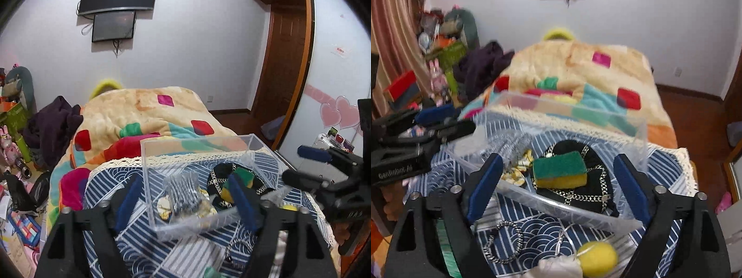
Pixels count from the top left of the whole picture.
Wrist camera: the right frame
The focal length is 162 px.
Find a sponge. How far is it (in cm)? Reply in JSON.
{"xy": [559, 169], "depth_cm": 18.6}
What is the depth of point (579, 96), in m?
0.502
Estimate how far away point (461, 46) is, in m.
1.342
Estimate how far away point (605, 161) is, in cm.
25.2
